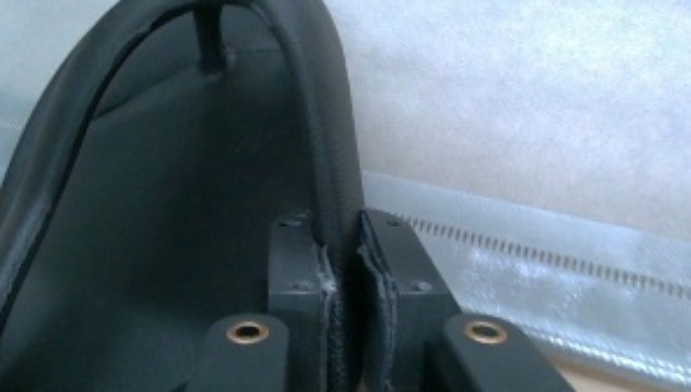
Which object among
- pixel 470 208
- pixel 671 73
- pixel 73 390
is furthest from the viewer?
pixel 671 73

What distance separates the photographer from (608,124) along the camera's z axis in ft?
0.585

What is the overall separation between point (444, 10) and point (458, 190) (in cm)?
8.3

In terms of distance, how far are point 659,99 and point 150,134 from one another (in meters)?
0.175

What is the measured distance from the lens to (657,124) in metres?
0.177

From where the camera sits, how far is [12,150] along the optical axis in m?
0.192

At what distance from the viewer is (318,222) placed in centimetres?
9.6

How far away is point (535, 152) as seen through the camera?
0.574ft

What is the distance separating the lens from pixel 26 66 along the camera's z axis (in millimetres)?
219

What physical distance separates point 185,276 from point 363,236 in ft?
0.262

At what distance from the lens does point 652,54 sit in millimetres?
192

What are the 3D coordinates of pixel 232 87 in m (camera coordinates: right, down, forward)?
(-0.041, -0.039, 0.182)

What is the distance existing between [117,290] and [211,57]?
88mm

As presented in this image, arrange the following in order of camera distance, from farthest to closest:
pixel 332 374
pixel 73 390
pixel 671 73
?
pixel 671 73 > pixel 73 390 > pixel 332 374

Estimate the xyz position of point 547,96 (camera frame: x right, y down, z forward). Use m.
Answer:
(0.070, -0.034, 0.186)

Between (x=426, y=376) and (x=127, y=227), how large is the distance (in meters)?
0.124

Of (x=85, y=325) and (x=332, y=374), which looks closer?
(x=332, y=374)

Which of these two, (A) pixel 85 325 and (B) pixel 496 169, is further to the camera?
(B) pixel 496 169

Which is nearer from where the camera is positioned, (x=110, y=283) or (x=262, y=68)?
(x=110, y=283)

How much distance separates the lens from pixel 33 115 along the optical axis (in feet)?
0.640

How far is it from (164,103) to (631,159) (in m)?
0.159

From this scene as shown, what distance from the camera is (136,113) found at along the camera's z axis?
185mm

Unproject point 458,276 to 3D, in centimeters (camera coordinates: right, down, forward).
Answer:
(3.3, 2.4, 15.5)
